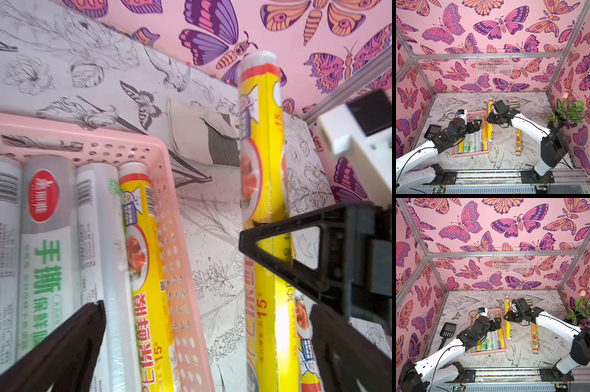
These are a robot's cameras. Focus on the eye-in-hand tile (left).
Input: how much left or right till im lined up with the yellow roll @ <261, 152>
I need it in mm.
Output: right 46 millimetres
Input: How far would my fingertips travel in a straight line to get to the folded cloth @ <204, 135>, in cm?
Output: 38.0 centimetres
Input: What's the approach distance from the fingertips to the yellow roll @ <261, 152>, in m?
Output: 0.121 metres
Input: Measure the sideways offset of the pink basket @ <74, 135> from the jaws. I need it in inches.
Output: left 5.4 inches
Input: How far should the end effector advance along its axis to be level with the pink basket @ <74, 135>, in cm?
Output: 16.4 centimetres
